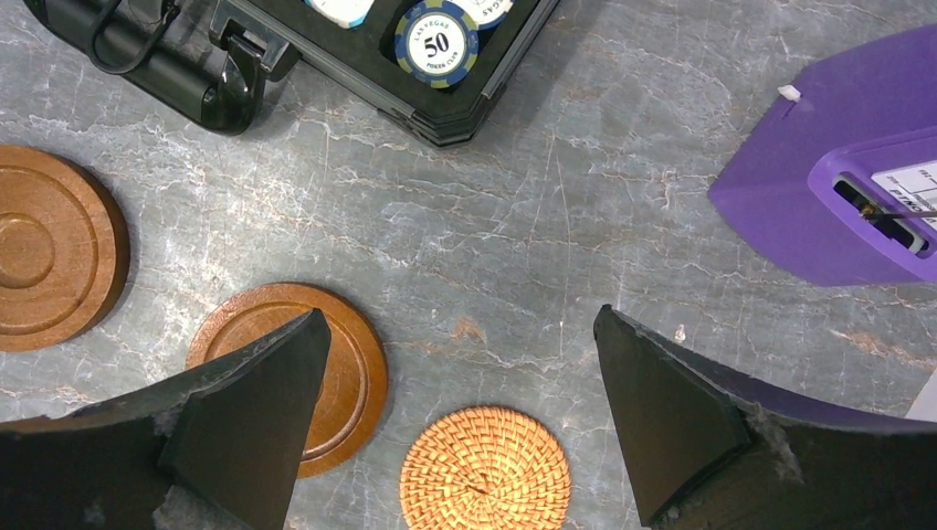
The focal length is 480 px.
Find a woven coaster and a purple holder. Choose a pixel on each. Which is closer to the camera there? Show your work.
Woven coaster: at (486, 468), depth ~ 27.3 cm
Purple holder: at (850, 135), depth ~ 20.4 cm
Comparison: 20.4 < 27.3
Closer to the camera: purple holder
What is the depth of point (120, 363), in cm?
26.7
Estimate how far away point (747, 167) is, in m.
0.255
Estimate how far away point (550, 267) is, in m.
0.273
